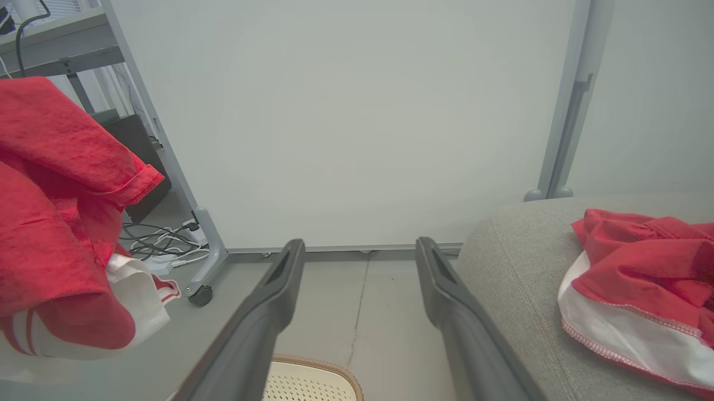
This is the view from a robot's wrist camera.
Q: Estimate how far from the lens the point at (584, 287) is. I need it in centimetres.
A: 21.0 cm
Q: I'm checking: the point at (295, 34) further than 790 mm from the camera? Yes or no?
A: No
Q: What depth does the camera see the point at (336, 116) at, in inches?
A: 25.7 in
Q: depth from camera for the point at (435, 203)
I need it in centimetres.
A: 74.7 cm
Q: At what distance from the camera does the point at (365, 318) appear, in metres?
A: 0.679 m
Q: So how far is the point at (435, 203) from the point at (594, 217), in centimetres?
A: 47.4 cm
